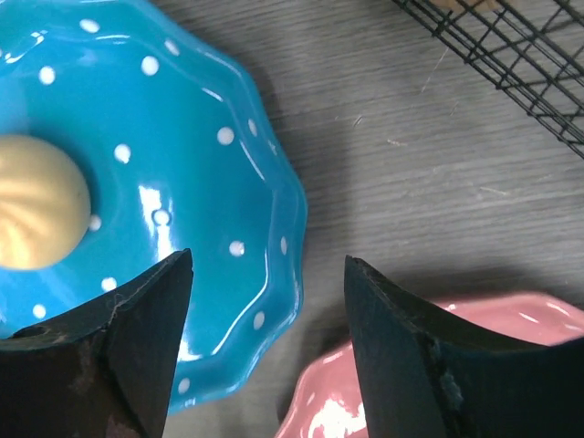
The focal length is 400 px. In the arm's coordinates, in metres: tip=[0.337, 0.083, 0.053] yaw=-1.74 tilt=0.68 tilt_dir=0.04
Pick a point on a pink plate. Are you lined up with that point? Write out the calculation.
Pink plate: at (515, 312)
Spot straight below the gripper: (276, 247)
Gap right in the image ≈ 0.104 m
Gap up in the image ≈ -0.026 m
Image right, in the arm's axes = (cos(yaw), sin(yaw)) = (cos(-1.74), sin(-1.74)) = (-0.168, -0.986)
Image up, in the arm's axes = (-sin(yaw), cos(yaw)) = (0.986, -0.168)
Move = gap right × image right + gap up × image up = 0.104 × (-0.168, -0.986) + (-0.026) × (0.986, -0.168) = (-0.043, -0.098) m
Goal = tip + move = (0.337, 0.083) + (-0.043, -0.098) = (0.294, -0.015) m
Distance to move = √((-0.043)² + (-0.098)²) = 0.107 m
Lined up (within 0.02 m)? 0.107 ≥ 0.02, so no
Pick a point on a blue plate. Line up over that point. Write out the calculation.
Blue plate: at (158, 138)
Spot straight below the gripper: (276, 247)
Gap right in the image ≈ -0.054 m
Gap up in the image ≈ 0.047 m
Image right, in the arm's axes = (cos(yaw), sin(yaw)) = (cos(-1.74), sin(-1.74)) = (-0.168, -0.986)
Image up, in the arm's axes = (-sin(yaw), cos(yaw)) = (0.986, -0.168)
Move = gap right × image right + gap up × image up = -0.054 × (-0.168, -0.986) + 0.047 × (0.986, -0.168) = (0.055, 0.045) m
Goal = tip + move = (0.337, 0.083) + (0.055, 0.045) = (0.392, 0.128) m
Distance to move = √(0.055² + 0.045²) = 0.071 m
Lined up already (within 0.02 m)? 0.071 ≥ 0.02, so no
